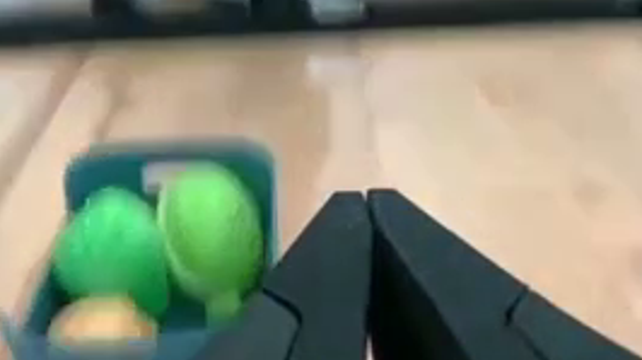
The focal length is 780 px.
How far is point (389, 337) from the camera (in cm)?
8.5
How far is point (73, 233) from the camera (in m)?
0.331
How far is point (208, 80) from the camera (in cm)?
63.4
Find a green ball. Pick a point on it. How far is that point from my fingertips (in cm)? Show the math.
Where the fingertips would meet: pixel (360, 219), depth ≈ 10.9 cm
Green ball: pixel (107, 257), depth ≈ 32.4 cm
Forward = object depth − fingertip depth = 32.4 − 10.9 = 21.5 cm
Right of the fingertips ≈ -8.4 cm
Down from the fingertips ≈ 5.2 cm
Straight-line distance = √(forward² + right² + down²) = √(21.5² + (-8.4)² + 5.2²) = 23.7 cm
